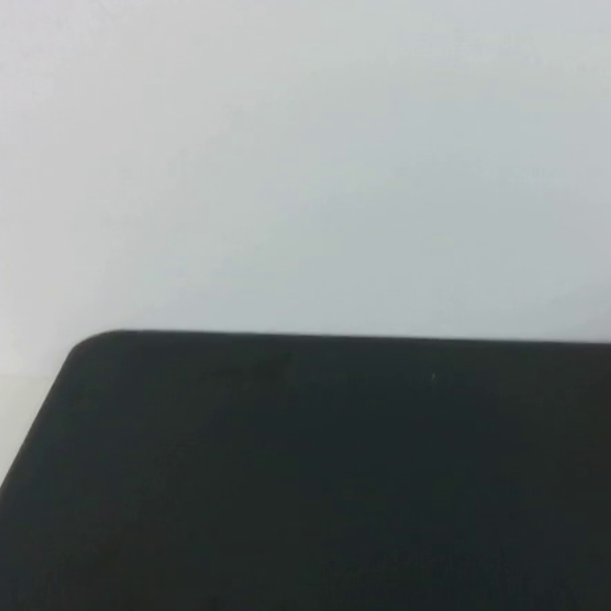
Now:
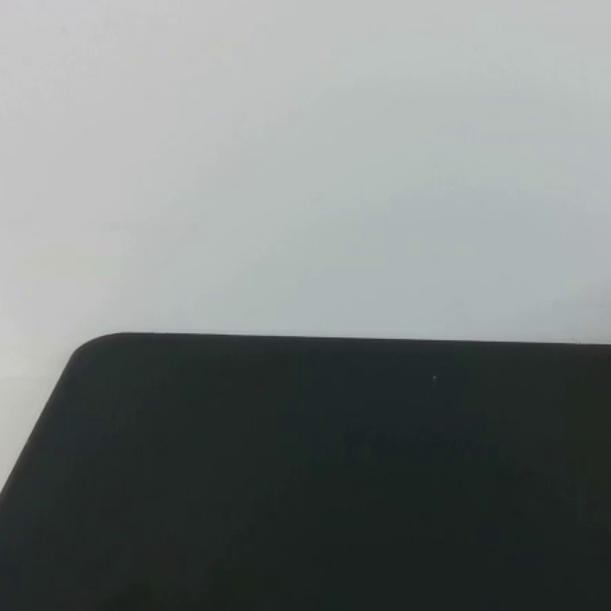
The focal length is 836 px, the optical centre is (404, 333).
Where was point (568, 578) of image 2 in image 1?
[564, 581]
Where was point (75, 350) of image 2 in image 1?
[72, 348]
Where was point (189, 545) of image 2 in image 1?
[183, 546]
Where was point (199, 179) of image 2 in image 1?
[194, 177]
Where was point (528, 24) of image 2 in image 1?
[526, 20]
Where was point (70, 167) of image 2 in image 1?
[64, 164]
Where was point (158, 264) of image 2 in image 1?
[155, 262]
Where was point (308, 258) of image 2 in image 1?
[305, 256]
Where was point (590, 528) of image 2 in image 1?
[587, 530]
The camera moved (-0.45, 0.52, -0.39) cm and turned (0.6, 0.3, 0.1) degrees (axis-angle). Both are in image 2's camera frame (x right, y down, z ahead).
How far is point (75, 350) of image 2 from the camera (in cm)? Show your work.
Match in image 1: (72, 348)
Lens distortion: small
Corrected for the turn = (72, 348) rotated by (-0.6, -0.3, -0.1) degrees = (67, 357)
Shift in x = 67 - 75 = -8 px, too small to triangulate
Depth by eye: about 60.7 cm
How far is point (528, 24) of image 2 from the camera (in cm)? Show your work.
Match in image 1: (526, 20)
Lens distortion: small
Corrected for the turn = (526, 20) rotated by (-0.6, -0.3, -0.1) degrees = (521, 30)
Shift in x = 521 - 528 = -7 px, too small to triangulate
Depth by eye: about 49.8 cm
